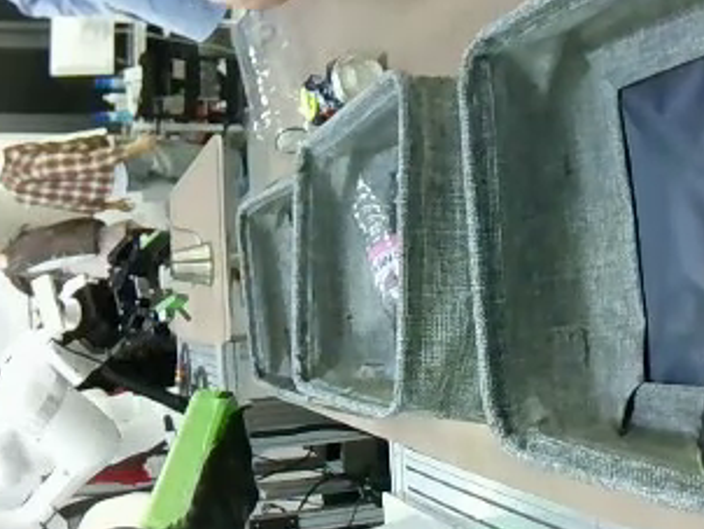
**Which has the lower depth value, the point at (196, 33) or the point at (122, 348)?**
point at (122, 348)

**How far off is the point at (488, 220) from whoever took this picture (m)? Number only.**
0.443

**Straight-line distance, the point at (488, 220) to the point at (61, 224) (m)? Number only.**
5.418

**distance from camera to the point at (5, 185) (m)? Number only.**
5.126

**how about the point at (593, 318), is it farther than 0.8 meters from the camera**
No

